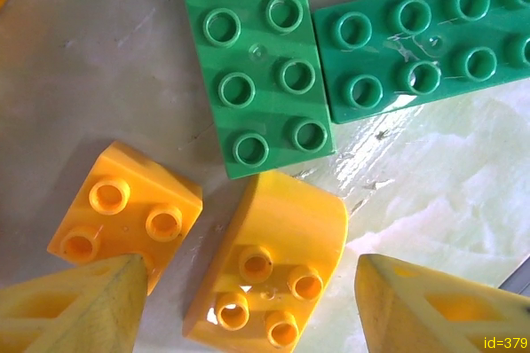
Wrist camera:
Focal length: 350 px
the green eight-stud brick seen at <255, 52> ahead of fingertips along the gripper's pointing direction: 0.022m
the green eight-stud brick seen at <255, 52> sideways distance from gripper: right by 0.001m
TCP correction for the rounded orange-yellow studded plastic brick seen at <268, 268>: right by 0.005m, down by 0.008m
